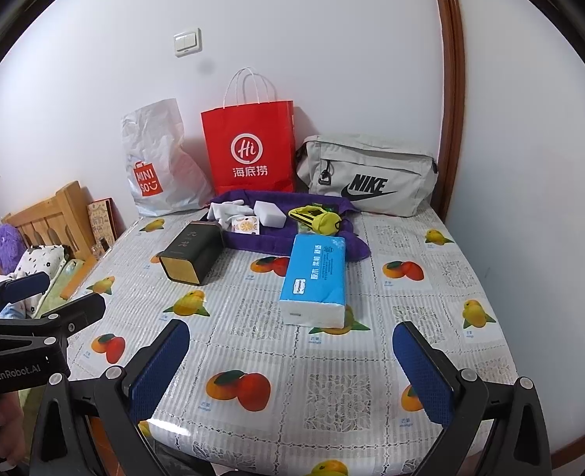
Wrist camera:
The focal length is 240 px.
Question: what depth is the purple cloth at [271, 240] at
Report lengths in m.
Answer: 0.463 metres.

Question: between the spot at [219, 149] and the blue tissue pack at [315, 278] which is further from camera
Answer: Probably the spot at [219, 149].

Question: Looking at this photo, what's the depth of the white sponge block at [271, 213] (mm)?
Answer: The depth is 526 millimetres.

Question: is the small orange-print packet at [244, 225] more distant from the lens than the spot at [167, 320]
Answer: Yes

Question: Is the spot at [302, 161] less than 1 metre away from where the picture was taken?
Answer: Yes

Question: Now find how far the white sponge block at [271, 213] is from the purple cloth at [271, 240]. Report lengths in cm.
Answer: 8.7 centimetres or so.

